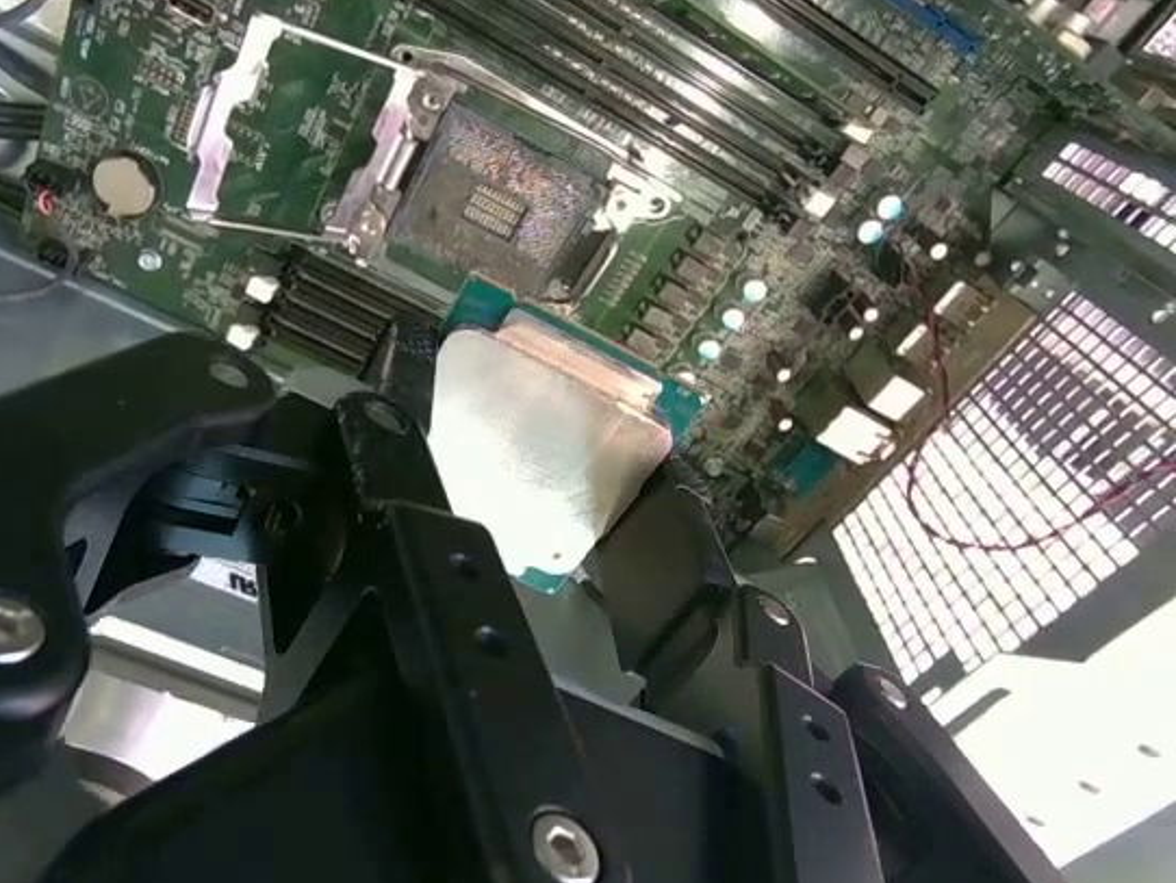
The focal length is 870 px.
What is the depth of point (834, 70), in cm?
26.1
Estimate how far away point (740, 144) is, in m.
0.275
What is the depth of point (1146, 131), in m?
0.224
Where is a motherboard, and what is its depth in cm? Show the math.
Position in the image: (738, 165)
Opposite edges: (44, 253), (994, 253)
Apparent size = 994 - 44 = 950 px
True size: about 32.2 cm
Distance from the camera = focal length * true size / apparent size = 870 * 32.2 / 950 = 29.5 cm
